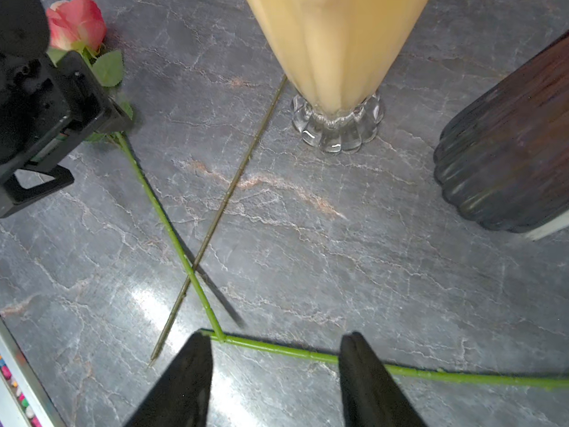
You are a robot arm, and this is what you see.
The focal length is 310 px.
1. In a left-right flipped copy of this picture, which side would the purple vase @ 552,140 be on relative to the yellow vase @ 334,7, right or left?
Left
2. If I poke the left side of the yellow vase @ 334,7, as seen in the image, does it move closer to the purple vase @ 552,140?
Yes
